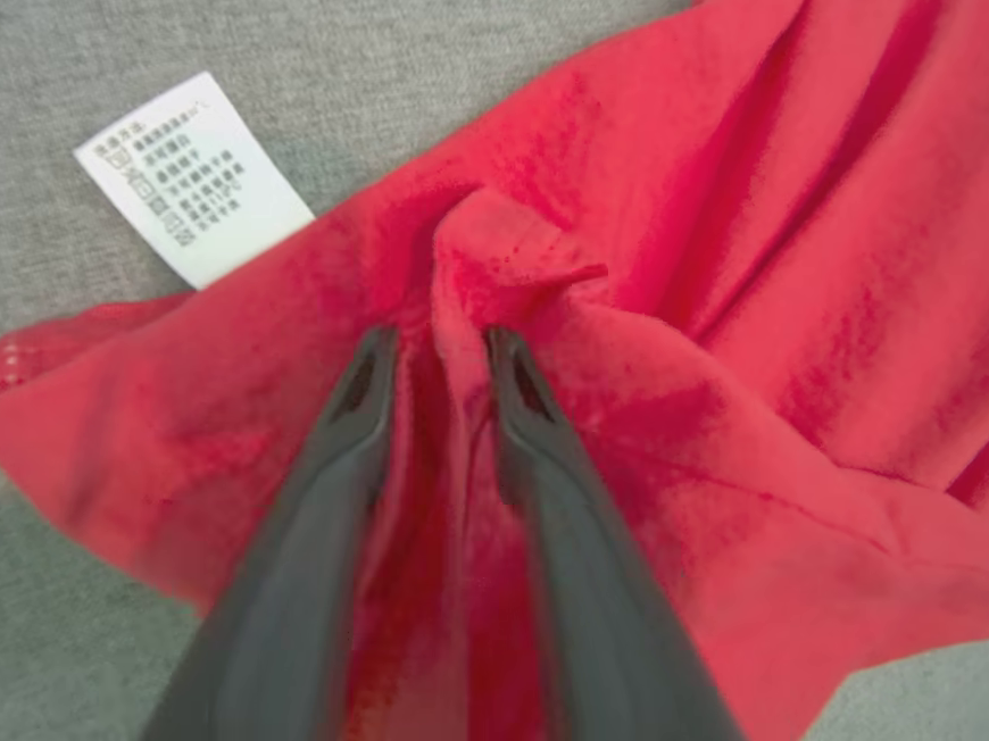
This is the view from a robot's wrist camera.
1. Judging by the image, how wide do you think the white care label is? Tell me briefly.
About 27 millimetres.
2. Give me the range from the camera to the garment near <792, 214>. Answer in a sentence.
I'd estimate 131 millimetres.
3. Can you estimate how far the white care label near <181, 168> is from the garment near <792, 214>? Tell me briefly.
Approximately 134 millimetres.
